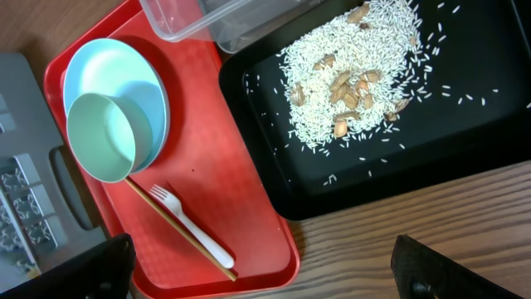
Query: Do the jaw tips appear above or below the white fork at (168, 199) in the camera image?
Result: below
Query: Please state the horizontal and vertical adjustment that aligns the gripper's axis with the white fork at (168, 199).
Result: 13.7 cm left / 15.5 cm down
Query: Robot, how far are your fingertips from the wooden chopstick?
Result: 32.4 cm
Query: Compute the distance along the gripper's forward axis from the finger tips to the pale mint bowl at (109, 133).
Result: 29.6 cm
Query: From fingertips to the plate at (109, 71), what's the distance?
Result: 37.5 cm
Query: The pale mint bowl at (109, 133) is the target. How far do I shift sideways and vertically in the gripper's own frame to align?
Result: 22.8 cm left / 7.2 cm down
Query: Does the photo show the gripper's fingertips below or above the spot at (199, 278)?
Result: above
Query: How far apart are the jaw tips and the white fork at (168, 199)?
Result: 32.2 cm
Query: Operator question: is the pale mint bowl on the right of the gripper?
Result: no
